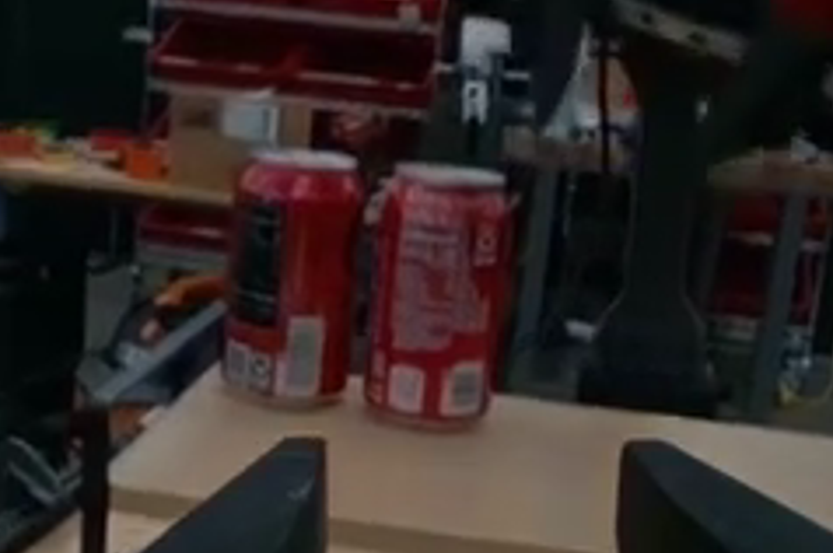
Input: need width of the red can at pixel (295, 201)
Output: 2.4 inches
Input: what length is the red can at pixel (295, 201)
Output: 4.9 inches
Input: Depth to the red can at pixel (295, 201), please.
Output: 21.5 inches
